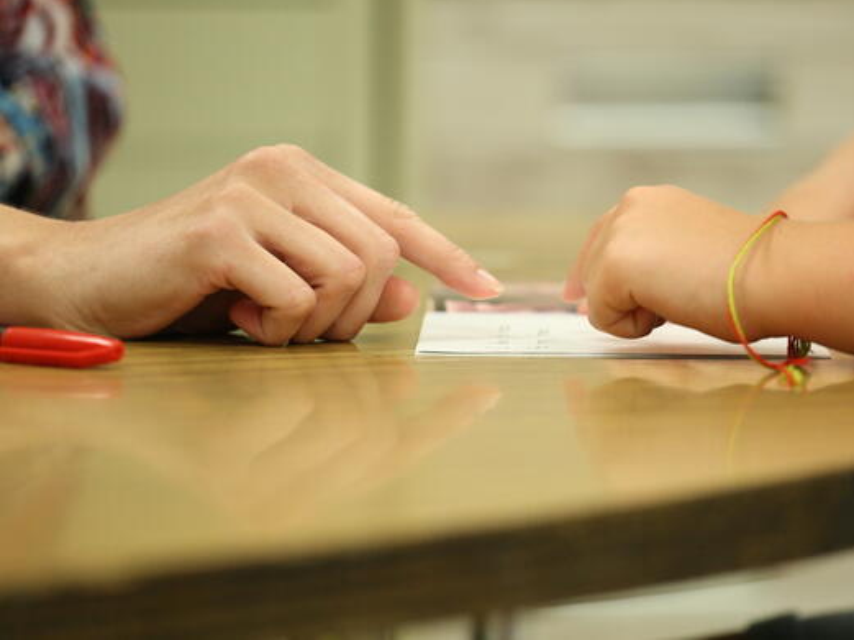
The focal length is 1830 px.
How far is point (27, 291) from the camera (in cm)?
77.7
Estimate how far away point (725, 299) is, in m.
0.720
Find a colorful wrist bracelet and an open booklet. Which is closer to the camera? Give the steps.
Colorful wrist bracelet: at (736, 324), depth ≈ 71.5 cm
Open booklet: at (559, 332), depth ≈ 80.6 cm
Comparison: 71.5 < 80.6
Closer to the camera: colorful wrist bracelet
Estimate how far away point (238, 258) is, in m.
0.734
